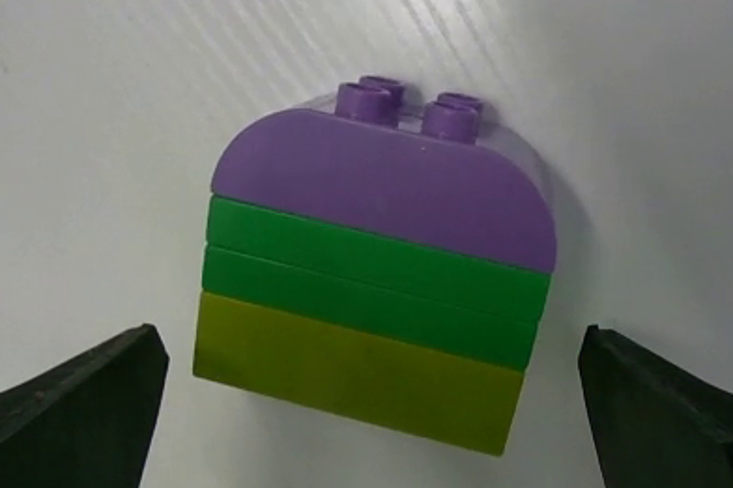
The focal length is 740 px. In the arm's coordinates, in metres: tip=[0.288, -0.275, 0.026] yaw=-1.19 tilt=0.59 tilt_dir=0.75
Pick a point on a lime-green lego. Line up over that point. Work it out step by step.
Lime-green lego: at (260, 350)
Where the gripper would land: (370, 350)
Error right in the picture ≈ -0.019 m
Error up in the picture ≈ 0.002 m
Picture right, in the arm's axes = (cos(yaw), sin(yaw)) = (cos(-1.19), sin(-1.19)) = (0.372, -0.928)
Picture up, in the arm's axes = (-sin(yaw), cos(yaw)) = (0.928, 0.372)
Move = error right × picture right + error up × picture up = -0.019 × (0.372, -0.928) + 0.002 × (0.928, 0.372) = (-0.005, 0.018) m
New position = tip + move = (0.288, -0.275) + (-0.005, 0.018) = (0.283, -0.257) m
Distance to move = √((-0.005)² + 0.018²) = 0.019 m
Already lined up (within 0.02 m)? 0.019 < 0.02, so yes
